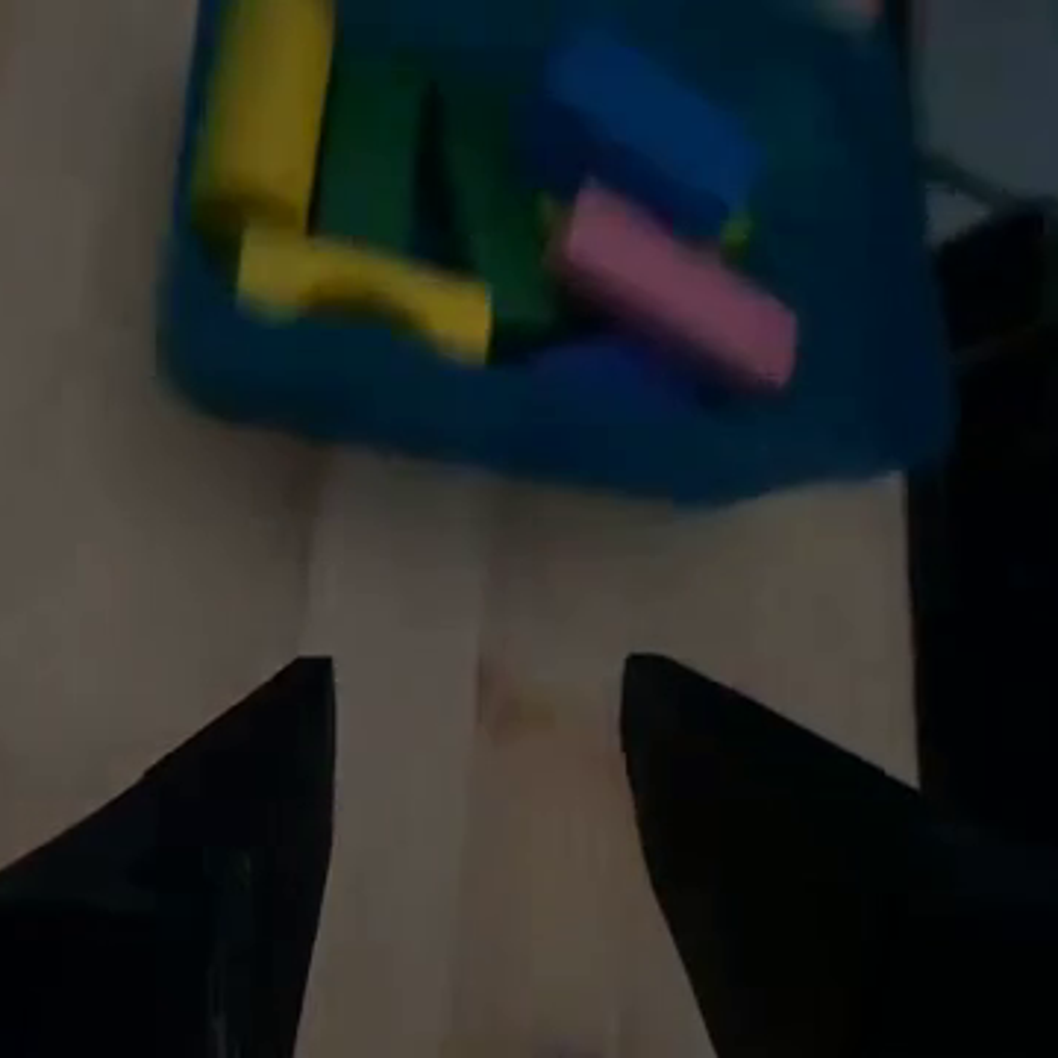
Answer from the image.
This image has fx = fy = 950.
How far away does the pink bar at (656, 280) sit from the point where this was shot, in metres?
Close to 0.242 metres.
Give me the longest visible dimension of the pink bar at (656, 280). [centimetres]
7.4 centimetres, roughly.
